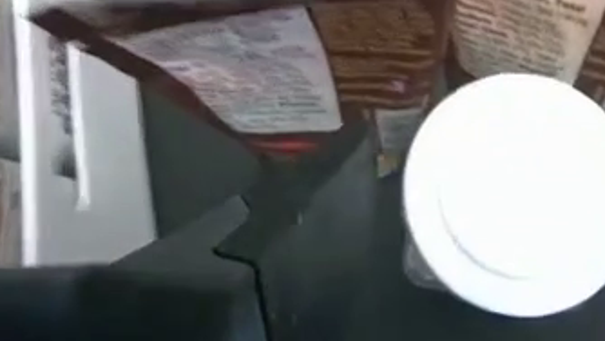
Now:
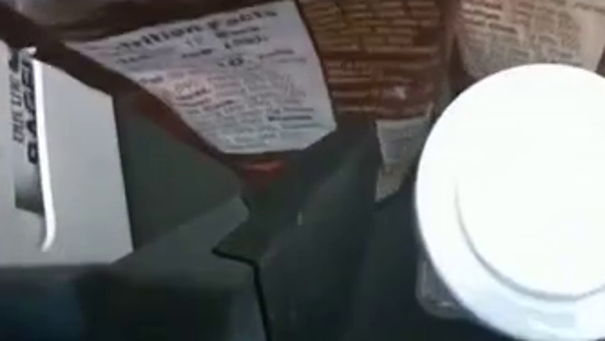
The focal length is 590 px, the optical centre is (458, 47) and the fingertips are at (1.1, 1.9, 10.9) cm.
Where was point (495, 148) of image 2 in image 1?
[474, 152]
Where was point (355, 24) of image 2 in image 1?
[360, 28]
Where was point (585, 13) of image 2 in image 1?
[568, 23]
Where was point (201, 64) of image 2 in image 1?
[222, 57]
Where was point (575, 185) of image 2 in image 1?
[544, 186]
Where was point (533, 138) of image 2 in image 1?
[508, 144]
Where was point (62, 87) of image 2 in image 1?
[95, 69]
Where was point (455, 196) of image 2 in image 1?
[438, 199]
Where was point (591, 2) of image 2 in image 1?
[573, 14]
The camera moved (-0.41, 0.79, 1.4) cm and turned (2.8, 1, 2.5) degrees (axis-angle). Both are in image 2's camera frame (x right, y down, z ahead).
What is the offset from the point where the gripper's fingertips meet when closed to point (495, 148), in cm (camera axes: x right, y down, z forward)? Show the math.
Same point in image 1: (474, 152)
Lens distortion: small
With the camera's turn undone = (474, 152) rotated by (-2.8, -1, -2.5) degrees = (469, 181)
Shift in y = 181 - 148 = 33 px
Pixels from centre = 181 - 47 = 134 px
Depth = (focal length × move down - pixels from centre × move ahead) / shift = (590 × 0.79 - 134 × 1.4) / 33 = (466.1 - 187.6) / 33 = 278.5 / 33 = 8.4 cm
Right of the camera = (x - centre x) × depth / focal length = (495 - 458) × 8.4 / 590 = 0.5 cm
Down from the camera = (y - centre y) × depth / focal length = (148 - 47) × 8.4 / 590 = 1.4 cm
From the fingertips = (right, down, depth) - fingertips = (0.5, 1.4, 8.4) - (1.1, 1.9, 10.9) = (-0.6, -0.5, -2.5) cm
Between the fingers? maybe
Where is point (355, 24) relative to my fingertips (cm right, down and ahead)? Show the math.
Same point in image 1: (360, 28)
Lens distortion: small
With the camera's turn undone = (360, 28) rotated by (-2.8, -1, -2.5) degrees = (349, 61)
Shift in y = 61 - 24 = 37 px
Pixels from centre = 61 - 47 = 14 px
Depth = (focal length × move down - pixels from centre × move ahead) / shift = (590 × 0.79 - 14 × 1.4) / 37 = (466.1 - 19.6) / 37 = 446.5 / 37 = 12.1 cm
Right of the camera = (x - centre x) × depth / focal length = (355 - 458) × 12.1 / 590 = -2.1 cm
Down from the camera = (y - centre y) × depth / focal length = (24 - 47) × 12.1 / 590 = -0.5 cm
From the fingertips = (right, down, depth) - fingertips = (-2.1, -0.5, 12.1) - (1.1, 1.9, 10.9) = (-3.2, -2.4, 1.2) cm
Between the fingers? no
